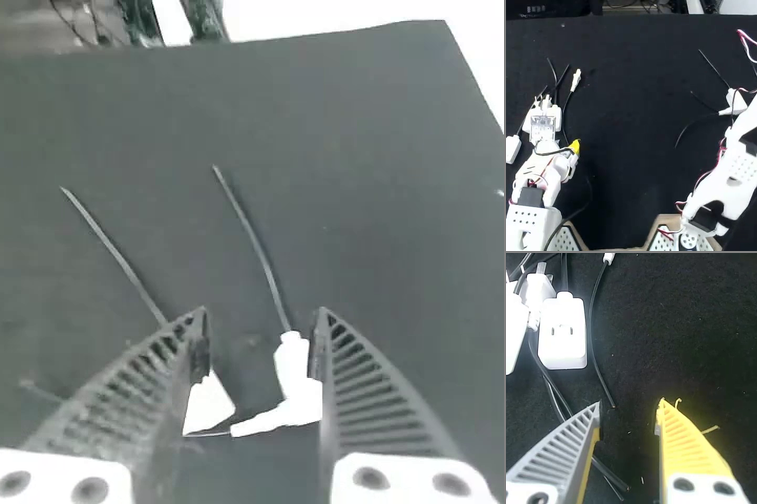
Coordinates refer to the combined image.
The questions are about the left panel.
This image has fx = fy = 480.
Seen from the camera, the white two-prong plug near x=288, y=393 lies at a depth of 30.3 cm.
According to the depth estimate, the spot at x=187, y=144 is 34.4 cm from the camera.
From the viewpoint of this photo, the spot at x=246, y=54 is 37.2 cm away.
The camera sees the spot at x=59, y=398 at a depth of 28.2 cm.
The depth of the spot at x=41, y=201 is 31.5 cm.
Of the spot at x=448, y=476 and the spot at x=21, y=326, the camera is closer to the spot at x=448, y=476.
